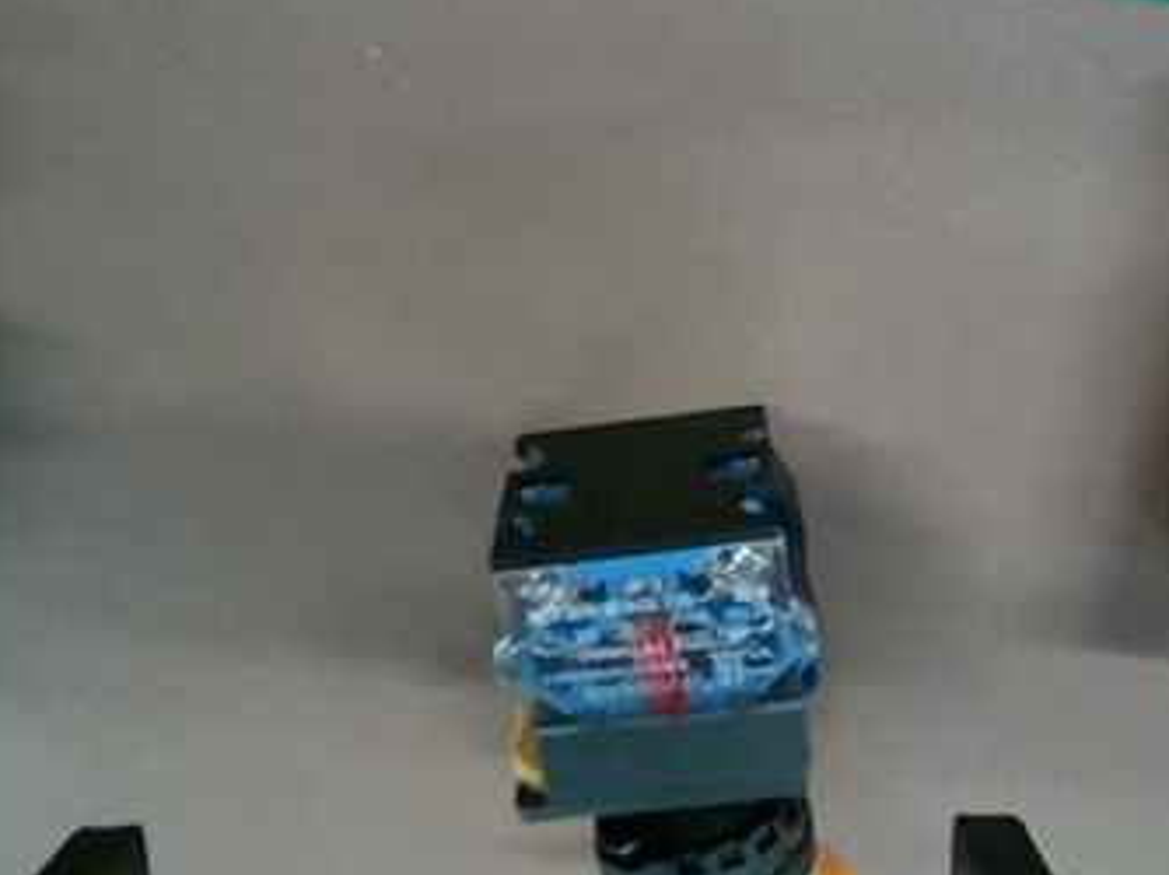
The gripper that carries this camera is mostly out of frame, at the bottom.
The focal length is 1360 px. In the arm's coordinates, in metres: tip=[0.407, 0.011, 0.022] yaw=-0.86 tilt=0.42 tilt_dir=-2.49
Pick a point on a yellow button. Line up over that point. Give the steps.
Yellow button: at (670, 729)
Going straight down, the gripper lands at: (575, 668)
Error right in the image ≈ 0.014 m
Error up in the image ≈ 0.019 m, after correcting for the viewing angle (in raw pixels, the point is below the landing spot)
Image right, in the arm's axes = (cos(yaw), sin(yaw)) = (cos(-0.86), sin(-0.86)) = (0.652, -0.758)
Image up, in the arm's axes = (-sin(yaw), cos(yaw)) = (0.758, 0.652)
Move = error right · image right + error up · image up = 0.014 · (0.652, -0.758) + 0.019 · (0.758, 0.652) = (0.024, 0.002) m
New position = tip + move = (0.407, 0.011) + (0.024, 0.002) = (0.431, 0.013) m
Distance to move = √(0.024² + 0.002²) = 0.024 m
Lined up before the move (within 0.02 m)? 0.024 ≥ 0.02, so no
